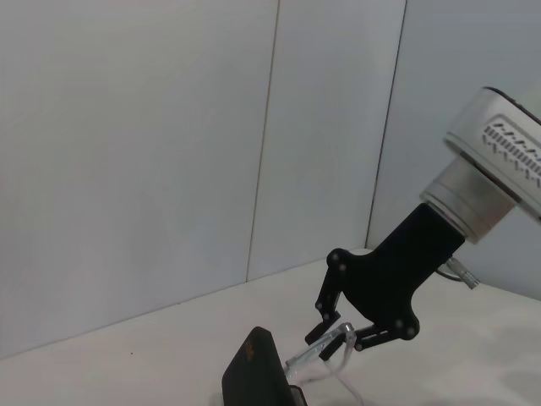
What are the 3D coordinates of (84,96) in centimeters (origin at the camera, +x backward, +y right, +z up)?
(-51.3, -17.9, 10.7)

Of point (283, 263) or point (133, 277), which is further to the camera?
point (283, 263)

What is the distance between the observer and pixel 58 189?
0.517 meters

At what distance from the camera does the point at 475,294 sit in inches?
34.72

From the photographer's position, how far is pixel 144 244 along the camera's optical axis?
0.619 meters

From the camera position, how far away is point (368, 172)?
100.2 cm

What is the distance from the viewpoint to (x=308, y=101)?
79.9 centimetres

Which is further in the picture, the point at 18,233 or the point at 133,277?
the point at 133,277

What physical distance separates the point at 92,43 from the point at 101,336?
1.049 feet

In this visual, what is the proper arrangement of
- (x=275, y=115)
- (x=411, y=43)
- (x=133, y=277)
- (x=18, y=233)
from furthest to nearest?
(x=411, y=43) > (x=275, y=115) > (x=133, y=277) > (x=18, y=233)

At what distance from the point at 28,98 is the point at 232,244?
354 millimetres

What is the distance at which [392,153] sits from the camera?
101.7 centimetres

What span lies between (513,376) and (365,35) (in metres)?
0.568

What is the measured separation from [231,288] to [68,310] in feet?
0.864

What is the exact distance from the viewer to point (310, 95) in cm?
79.7

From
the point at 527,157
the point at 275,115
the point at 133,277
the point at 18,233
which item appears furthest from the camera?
the point at 275,115

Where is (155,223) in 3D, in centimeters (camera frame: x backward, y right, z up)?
(-62.4, -13.2, -2.2)

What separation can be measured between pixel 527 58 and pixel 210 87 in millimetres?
559

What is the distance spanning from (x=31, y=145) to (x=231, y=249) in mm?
332

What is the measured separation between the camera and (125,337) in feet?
1.958

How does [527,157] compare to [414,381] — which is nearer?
[527,157]

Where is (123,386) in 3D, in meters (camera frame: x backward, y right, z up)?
(-0.504, -0.137, -0.176)

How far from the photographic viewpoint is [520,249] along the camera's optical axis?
0.908m
